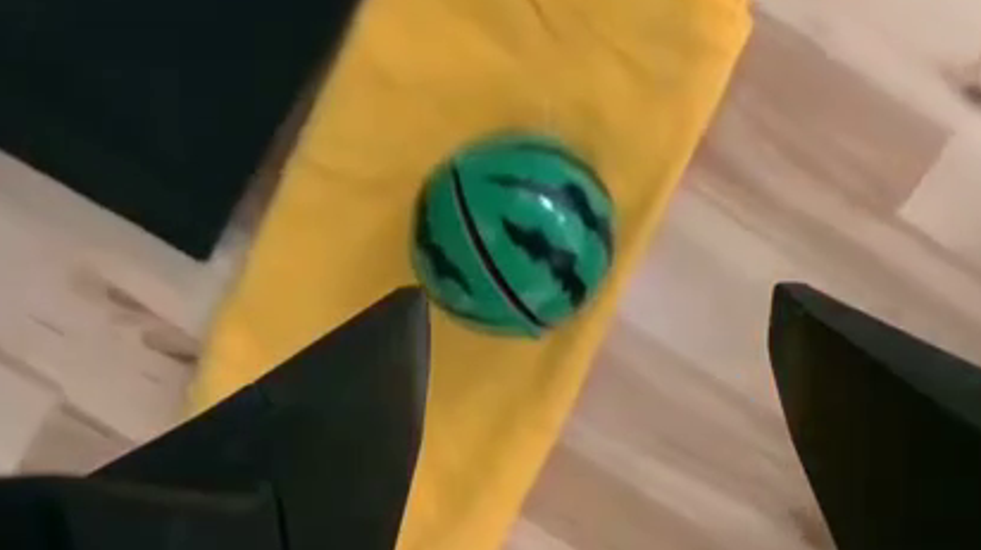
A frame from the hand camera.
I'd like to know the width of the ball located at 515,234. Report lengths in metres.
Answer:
Around 0.057 metres, I'd say.
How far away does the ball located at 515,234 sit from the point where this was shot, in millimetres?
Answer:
212 millimetres, roughly.
